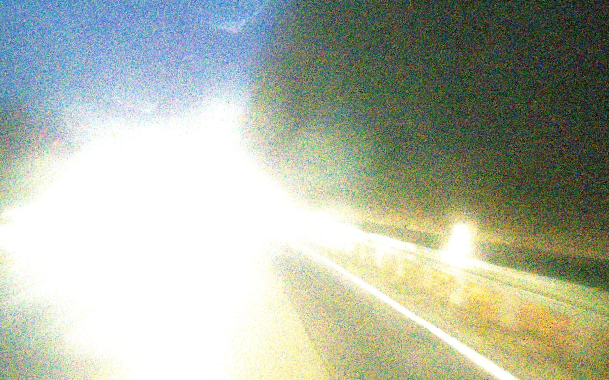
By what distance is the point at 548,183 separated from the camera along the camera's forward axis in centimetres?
1365

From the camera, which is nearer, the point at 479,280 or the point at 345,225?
the point at 479,280

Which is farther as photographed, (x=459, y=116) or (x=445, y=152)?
(x=445, y=152)

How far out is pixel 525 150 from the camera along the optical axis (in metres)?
18.1

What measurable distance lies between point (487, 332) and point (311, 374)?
245cm

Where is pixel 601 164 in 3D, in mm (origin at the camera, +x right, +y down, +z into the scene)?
(4807, -387, 12615)

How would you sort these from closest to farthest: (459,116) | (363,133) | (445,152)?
(459,116) < (445,152) < (363,133)

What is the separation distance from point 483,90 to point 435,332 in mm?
14093

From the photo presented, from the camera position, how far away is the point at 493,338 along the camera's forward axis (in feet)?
27.0

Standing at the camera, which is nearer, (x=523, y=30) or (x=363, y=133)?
(x=523, y=30)

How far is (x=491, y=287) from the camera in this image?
11.4 meters

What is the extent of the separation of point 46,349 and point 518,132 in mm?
14813

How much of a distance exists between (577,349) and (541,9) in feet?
41.1

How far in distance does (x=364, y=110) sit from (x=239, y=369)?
1396 inches

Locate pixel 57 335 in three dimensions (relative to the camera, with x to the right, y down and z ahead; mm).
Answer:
(-2761, 1549, 8418)

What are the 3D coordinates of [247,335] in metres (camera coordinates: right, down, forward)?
(-0.62, 1.51, 8.26)

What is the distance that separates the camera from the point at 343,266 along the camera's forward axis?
56.3ft

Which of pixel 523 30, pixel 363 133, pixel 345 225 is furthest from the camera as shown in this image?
pixel 363 133

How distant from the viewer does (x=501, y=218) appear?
13.8 meters

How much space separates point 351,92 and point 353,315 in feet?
82.8

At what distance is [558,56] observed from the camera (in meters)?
18.3

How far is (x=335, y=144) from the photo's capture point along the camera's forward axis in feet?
151

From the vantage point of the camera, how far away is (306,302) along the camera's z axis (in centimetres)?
1098
